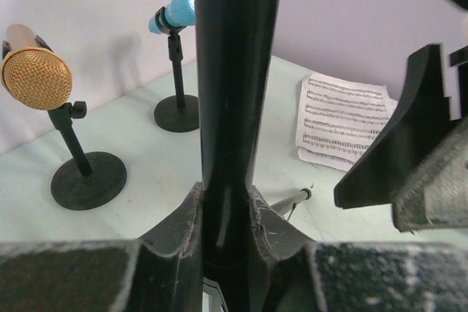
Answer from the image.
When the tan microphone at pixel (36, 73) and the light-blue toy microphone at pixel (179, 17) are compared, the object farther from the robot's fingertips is the light-blue toy microphone.
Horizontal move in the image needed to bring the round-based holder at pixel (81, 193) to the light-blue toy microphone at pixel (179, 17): right.
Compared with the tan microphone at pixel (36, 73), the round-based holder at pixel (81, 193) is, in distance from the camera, farther.
